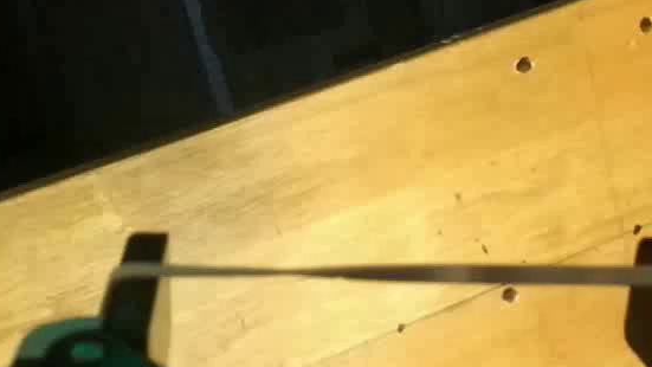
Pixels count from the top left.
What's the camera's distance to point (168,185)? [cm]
43.4 cm
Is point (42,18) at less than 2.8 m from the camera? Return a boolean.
true
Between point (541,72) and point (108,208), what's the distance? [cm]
25.1 cm
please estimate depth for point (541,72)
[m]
0.498 m
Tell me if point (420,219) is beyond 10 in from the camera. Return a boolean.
true
